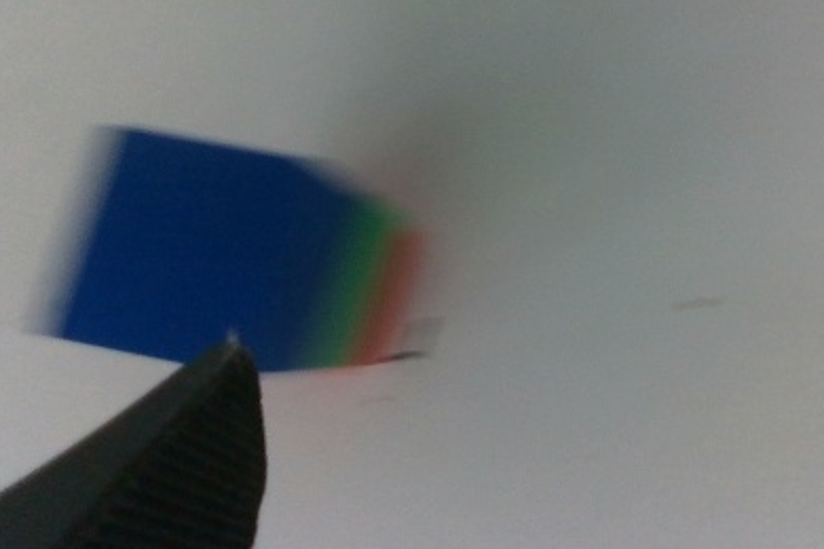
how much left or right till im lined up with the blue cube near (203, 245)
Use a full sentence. Relative to the jaws, the side-to-side position of the blue cube near (203, 245) is 7.9 centimetres left.
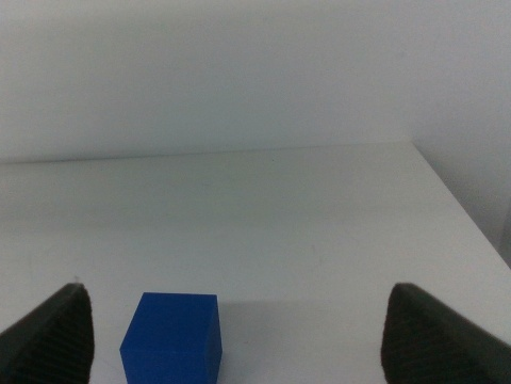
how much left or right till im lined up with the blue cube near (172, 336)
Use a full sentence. Relative to the jaws, the side-to-side position of the blue cube near (172, 336) is 2.9 centimetres left.
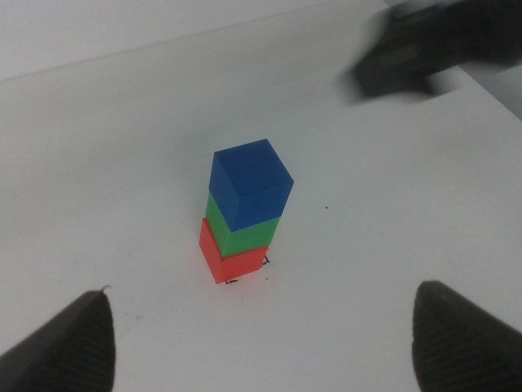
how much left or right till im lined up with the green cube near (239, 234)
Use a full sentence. Relative to the jaws, the side-to-side position of the green cube near (239, 234) is 1.0 centimetres left.
